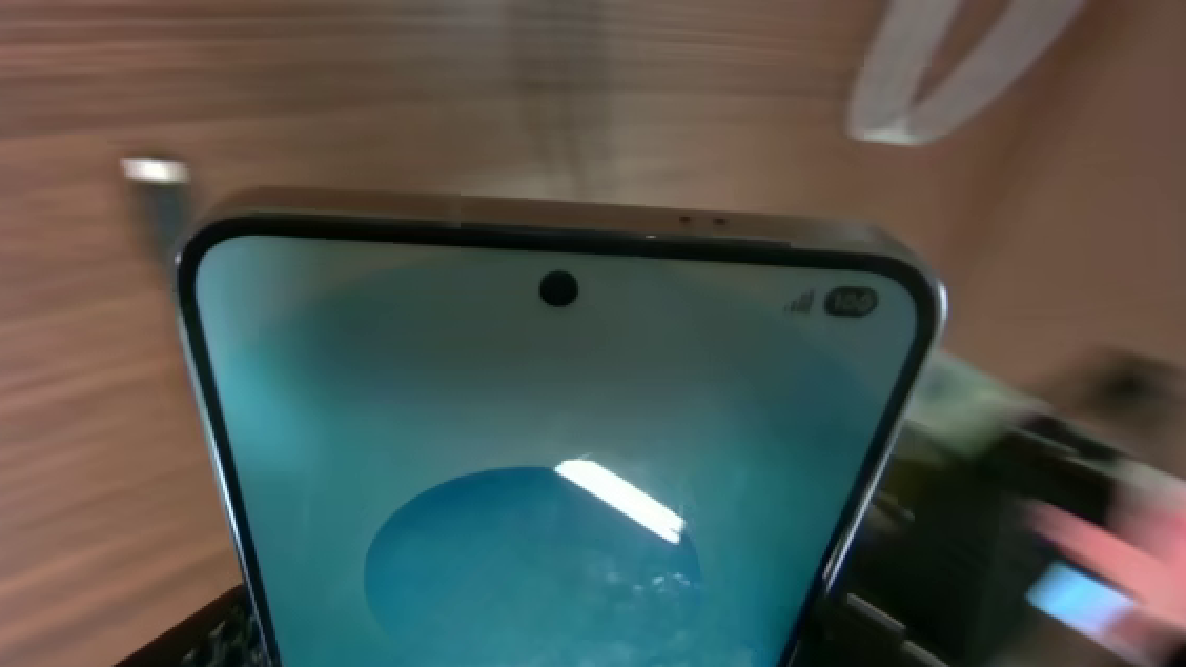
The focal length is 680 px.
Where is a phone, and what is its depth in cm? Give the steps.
Location: (554, 400)
Edges: (219, 474), (877, 474)
Size in pixels = 877 - 219 = 658 px
Real size: about 7.1 cm
Depth = focal length * real size / size in pixels = 680 * 7.1 / 658 = 7.3 cm
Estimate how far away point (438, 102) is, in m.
0.215
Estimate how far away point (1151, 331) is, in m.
0.612
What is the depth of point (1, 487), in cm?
20.2
